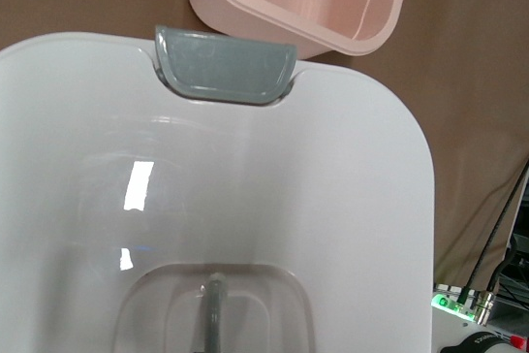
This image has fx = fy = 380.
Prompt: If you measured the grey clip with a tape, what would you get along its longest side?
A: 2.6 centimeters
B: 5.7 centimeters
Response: B

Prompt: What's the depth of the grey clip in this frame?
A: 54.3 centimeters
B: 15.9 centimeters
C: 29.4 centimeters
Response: B

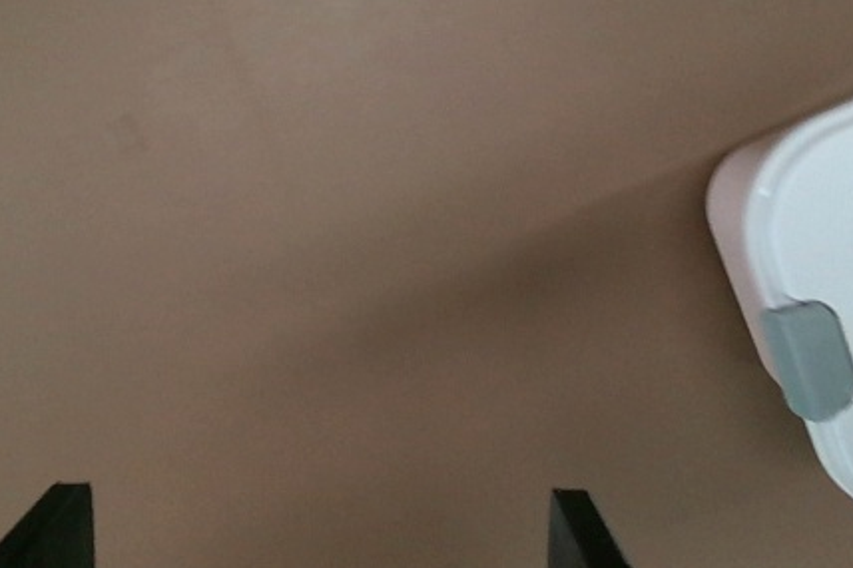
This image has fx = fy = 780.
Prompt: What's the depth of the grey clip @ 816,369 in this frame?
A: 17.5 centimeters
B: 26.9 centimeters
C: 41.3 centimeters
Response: C

